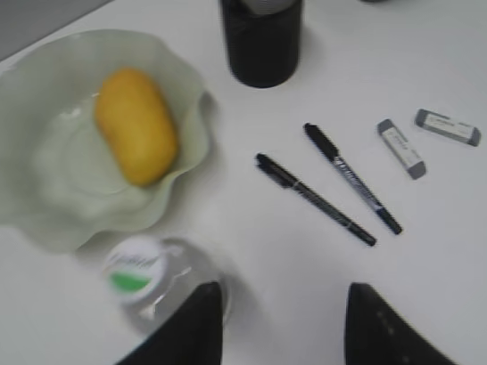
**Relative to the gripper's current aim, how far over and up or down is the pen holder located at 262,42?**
1.5 centimetres to the left / 6.4 centimetres up

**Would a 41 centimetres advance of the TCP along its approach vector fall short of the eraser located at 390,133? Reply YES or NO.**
NO

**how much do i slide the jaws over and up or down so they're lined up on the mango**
12.6 centimetres to the left / 0.1 centimetres up

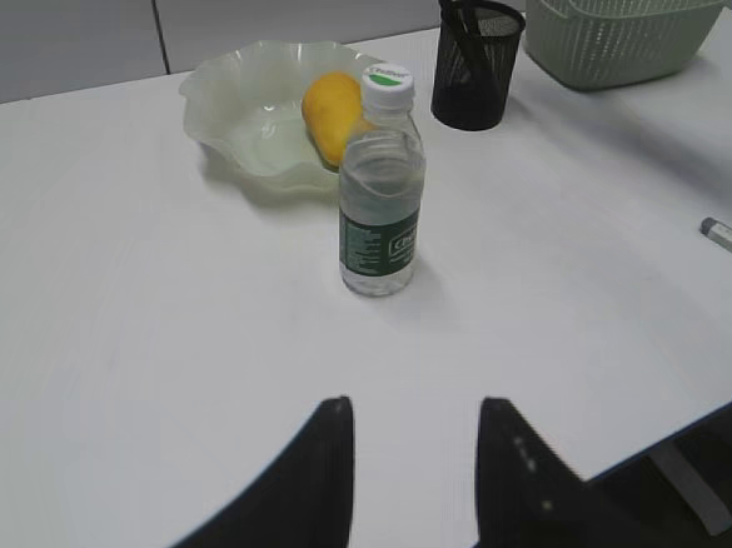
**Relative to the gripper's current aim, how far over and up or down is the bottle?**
1.6 centimetres to the left / 0.1 centimetres up

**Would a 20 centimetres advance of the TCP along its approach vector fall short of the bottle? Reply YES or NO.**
YES

